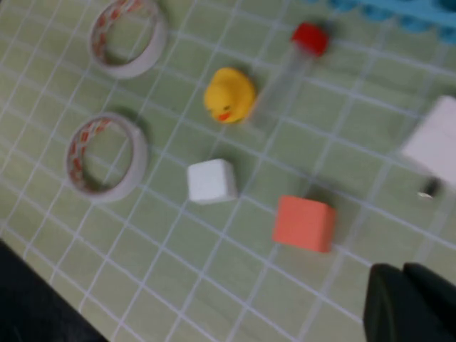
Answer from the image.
Operator: With y pointing up, when moving the mouse from the orange cube located at 304,221 to the yellow rubber duck, is the vertical offset negative or positive?
Robot: Positive
Operator: If I add a logo on one half, which half makes it overlap the tape roll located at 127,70, right or left?
Robot: Left
Operator: Before grasping, the arm should get the tape roll into the image centre. Should the camera yaw left or right?
Robot: Left
Operator: If the yellow rubber duck slid into the orange cube located at 304,221, which way would the orange cube located at 304,221 get knocked from the camera's view, right or left?
Robot: Right
Operator: If the image's left-right axis were reversed, which side of the yellow rubber duck would the orange cube located at 304,221 be on: left or right?
Robot: Left
